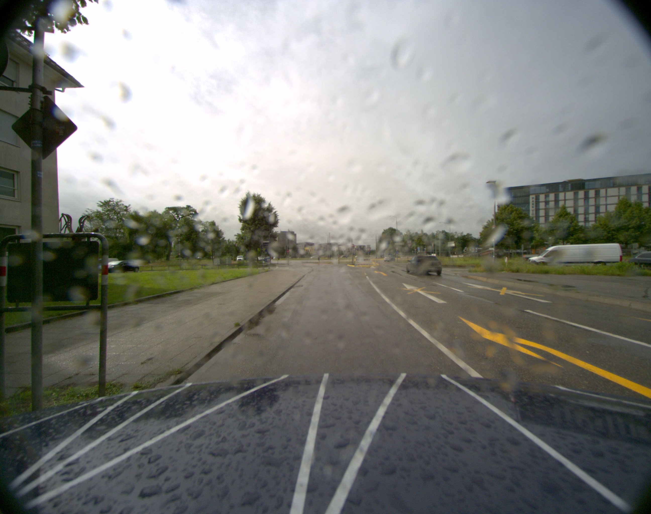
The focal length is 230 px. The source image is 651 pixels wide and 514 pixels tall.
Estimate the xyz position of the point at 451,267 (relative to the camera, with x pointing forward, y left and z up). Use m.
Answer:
(29.24, -15.90, -0.97)

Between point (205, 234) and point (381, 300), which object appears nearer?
point (381, 300)

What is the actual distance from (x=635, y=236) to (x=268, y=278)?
7059 centimetres

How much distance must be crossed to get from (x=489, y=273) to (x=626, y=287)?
785 centimetres

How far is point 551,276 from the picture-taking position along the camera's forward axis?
1521 cm

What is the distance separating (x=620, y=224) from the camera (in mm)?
46606

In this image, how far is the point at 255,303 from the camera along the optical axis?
8091mm

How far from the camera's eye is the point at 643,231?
1739 inches

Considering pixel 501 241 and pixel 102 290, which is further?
pixel 501 241

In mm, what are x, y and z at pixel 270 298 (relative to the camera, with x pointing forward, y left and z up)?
(9029, 2204, -1537)

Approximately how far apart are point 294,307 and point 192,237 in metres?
50.7

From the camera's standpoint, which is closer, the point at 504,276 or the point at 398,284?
the point at 398,284

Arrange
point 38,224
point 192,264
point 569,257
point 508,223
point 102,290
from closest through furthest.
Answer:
point 102,290 → point 38,224 → point 569,257 → point 192,264 → point 508,223

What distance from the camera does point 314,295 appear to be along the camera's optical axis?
9871mm

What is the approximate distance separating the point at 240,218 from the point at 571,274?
1501 inches

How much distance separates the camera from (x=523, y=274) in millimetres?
16193

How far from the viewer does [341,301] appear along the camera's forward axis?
29.2 feet

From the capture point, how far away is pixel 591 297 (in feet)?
24.8

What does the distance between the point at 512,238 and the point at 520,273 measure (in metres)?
45.5

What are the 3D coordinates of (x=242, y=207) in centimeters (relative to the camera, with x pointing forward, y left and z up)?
(3664, 1346, 826)

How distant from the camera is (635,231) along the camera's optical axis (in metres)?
45.2

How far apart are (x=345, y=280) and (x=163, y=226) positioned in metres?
42.7

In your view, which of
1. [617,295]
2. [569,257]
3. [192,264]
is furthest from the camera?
[192,264]
